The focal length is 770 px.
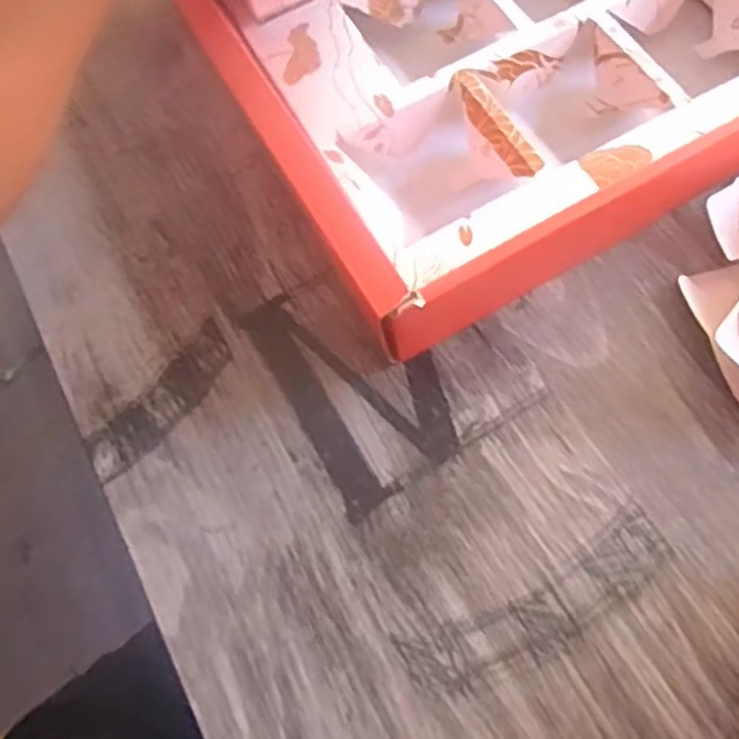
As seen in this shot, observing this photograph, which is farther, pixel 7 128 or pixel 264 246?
pixel 264 246

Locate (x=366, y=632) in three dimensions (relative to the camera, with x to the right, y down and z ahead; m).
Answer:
(-0.001, 0.121, 0.396)

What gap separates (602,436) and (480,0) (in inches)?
11.58

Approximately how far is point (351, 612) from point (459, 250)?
189 mm

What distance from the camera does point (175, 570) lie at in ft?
1.364

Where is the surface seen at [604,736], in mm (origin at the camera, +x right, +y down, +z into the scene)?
(105, 157, 370)

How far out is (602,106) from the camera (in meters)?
0.473

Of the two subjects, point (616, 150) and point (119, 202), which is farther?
point (119, 202)

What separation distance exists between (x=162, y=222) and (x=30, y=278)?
0.086 meters

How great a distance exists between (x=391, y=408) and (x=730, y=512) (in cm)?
17.8

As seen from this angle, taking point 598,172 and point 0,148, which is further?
point 598,172

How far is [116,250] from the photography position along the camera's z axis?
1.600 feet

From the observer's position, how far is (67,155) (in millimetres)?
511

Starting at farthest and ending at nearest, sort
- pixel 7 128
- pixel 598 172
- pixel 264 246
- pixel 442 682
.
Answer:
pixel 264 246, pixel 598 172, pixel 442 682, pixel 7 128

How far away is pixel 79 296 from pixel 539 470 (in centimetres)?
29.2

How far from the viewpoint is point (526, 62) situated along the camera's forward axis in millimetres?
462

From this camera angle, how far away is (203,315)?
1.532ft

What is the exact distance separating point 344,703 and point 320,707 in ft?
0.036

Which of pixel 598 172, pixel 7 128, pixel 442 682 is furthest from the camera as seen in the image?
pixel 598 172

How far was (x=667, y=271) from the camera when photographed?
439mm

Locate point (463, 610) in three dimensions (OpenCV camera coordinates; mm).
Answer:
(46, 111, 394)

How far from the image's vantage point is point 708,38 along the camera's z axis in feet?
1.585

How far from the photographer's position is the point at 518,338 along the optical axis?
437mm
